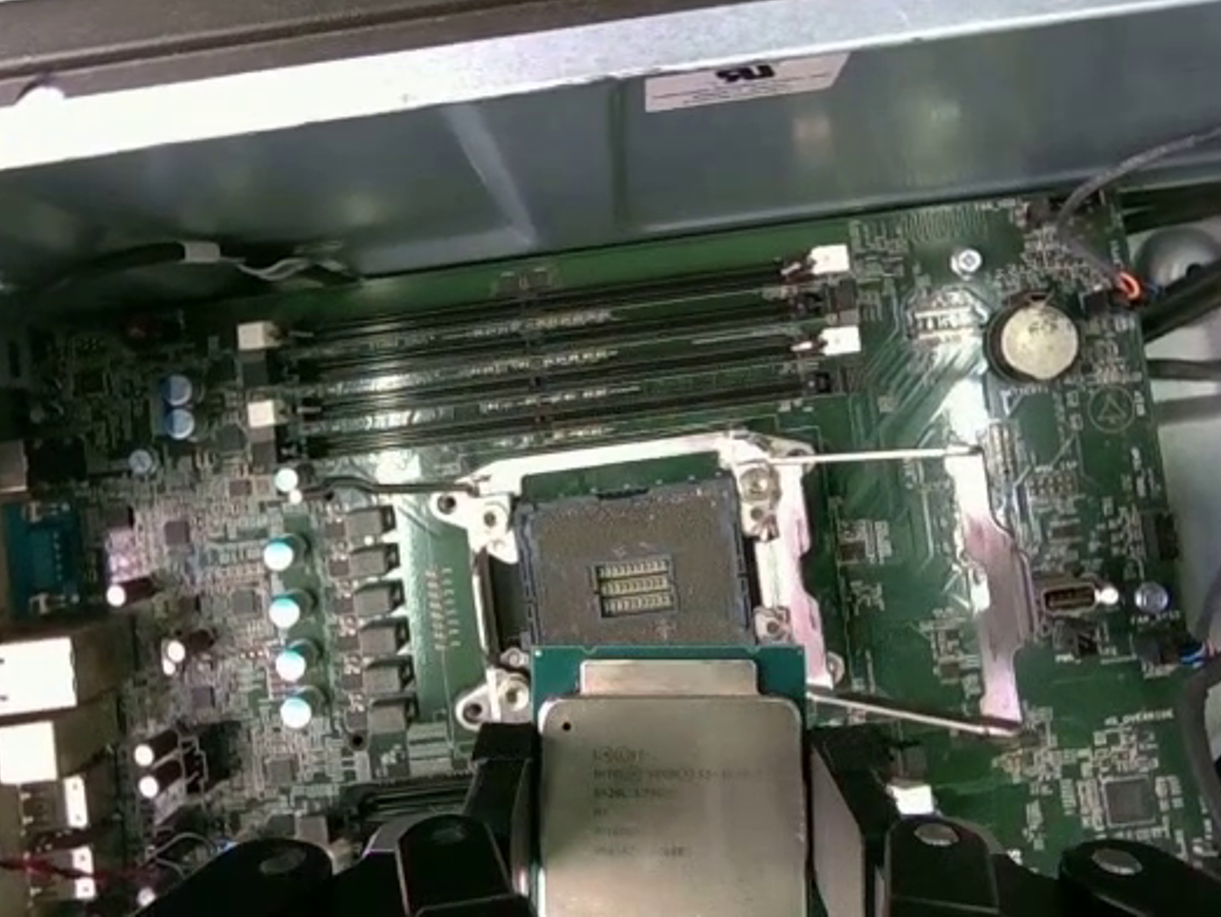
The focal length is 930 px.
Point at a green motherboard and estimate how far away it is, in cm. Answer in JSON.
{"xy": [288, 450], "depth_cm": 24.0}
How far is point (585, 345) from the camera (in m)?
0.248
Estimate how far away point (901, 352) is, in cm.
24.7
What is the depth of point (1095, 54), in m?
0.143
